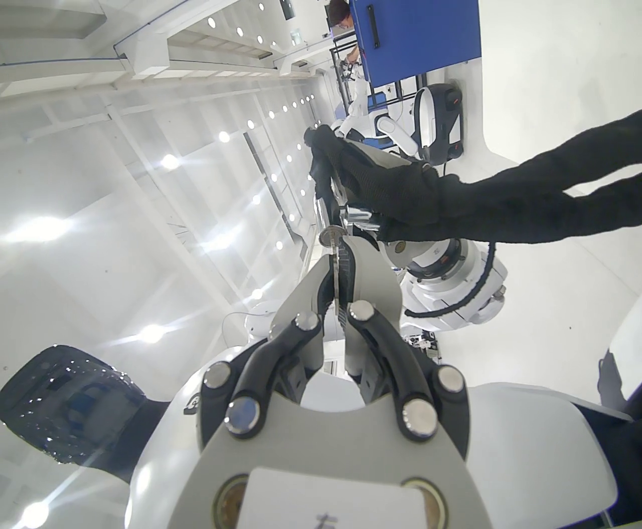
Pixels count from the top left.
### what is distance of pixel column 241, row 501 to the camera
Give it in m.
0.05 m

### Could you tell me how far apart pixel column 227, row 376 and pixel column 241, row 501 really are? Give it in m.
0.03 m

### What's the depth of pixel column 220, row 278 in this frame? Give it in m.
4.04 m

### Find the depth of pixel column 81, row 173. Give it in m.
2.64 m

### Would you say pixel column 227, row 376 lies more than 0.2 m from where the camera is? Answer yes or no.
no

